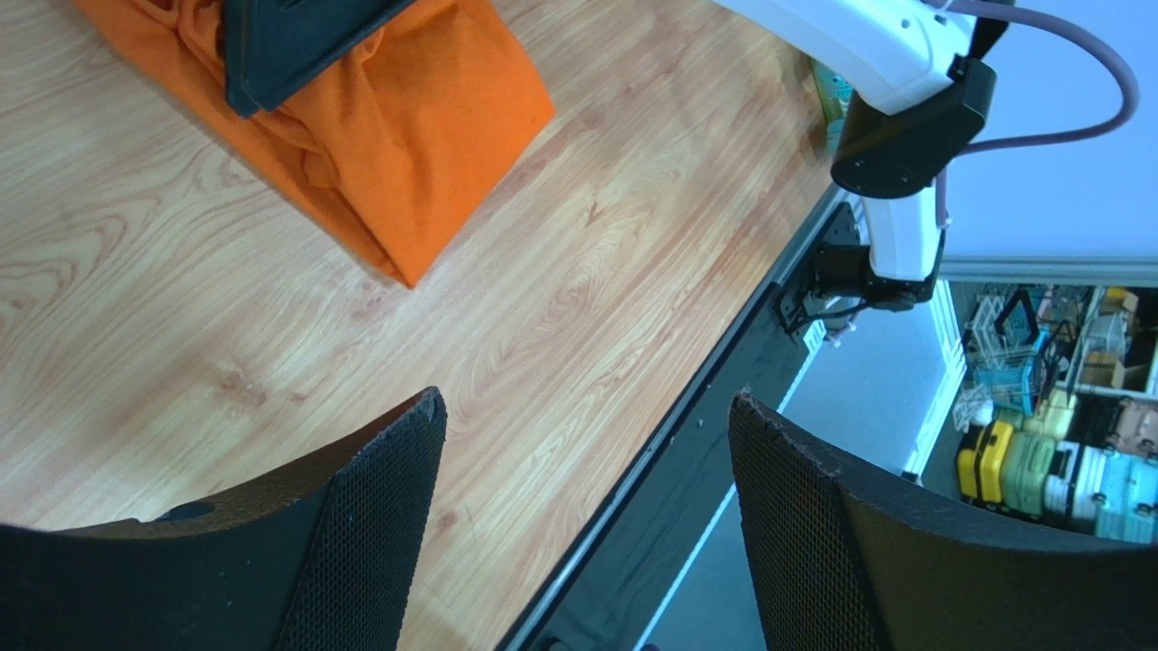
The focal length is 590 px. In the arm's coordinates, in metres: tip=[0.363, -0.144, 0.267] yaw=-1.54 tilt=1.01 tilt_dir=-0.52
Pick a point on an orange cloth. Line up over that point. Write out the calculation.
Orange cloth: pixel (387, 147)
Spot straight below the gripper: (310, 336)
Gap right in the image ~ 0.035 m
Gap up in the image ~ 0.110 m
Image right, in the arm's axes = (cos(yaw), sin(yaw)) = (cos(-1.54), sin(-1.54)) = (0.031, -1.000)
Image up, in the arm's axes = (-sin(yaw), cos(yaw)) = (1.000, 0.031)
Move = gap right * image right + gap up * image up = 0.035 * (0.031, -1.000) + 0.110 * (1.000, 0.031) = (0.111, -0.032) m
Target = tip + move = (0.363, -0.144) + (0.111, -0.032) = (0.474, -0.176) m
Distance to move = sqrt(0.111**2 + (-0.032)**2) = 0.116 m
Lined up before moving (within 0.02 m)? 0.116 >= 0.02, so no
